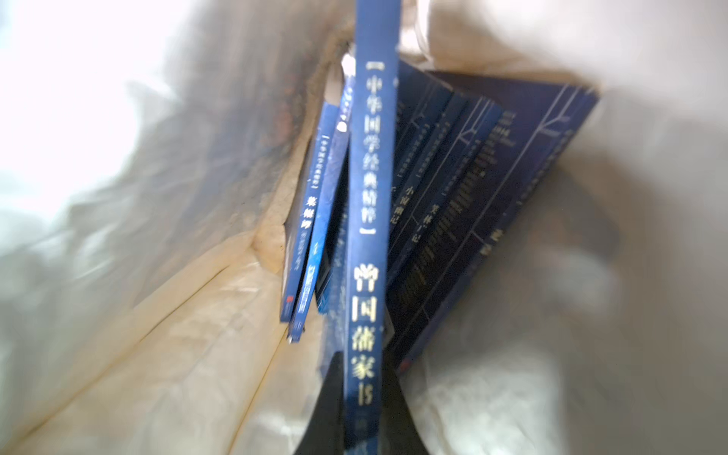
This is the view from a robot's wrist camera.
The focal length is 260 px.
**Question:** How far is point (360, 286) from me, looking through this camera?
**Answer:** 0.064 m

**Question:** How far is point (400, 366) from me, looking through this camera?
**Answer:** 0.157 m

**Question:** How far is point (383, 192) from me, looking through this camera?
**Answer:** 0.062 m

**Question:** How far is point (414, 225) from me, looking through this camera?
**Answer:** 0.162 m

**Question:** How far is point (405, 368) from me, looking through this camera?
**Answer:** 0.162 m

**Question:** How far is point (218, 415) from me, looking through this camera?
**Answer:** 0.171 m

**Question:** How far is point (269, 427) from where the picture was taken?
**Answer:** 0.179 m

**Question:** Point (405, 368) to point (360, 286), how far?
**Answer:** 0.124 m

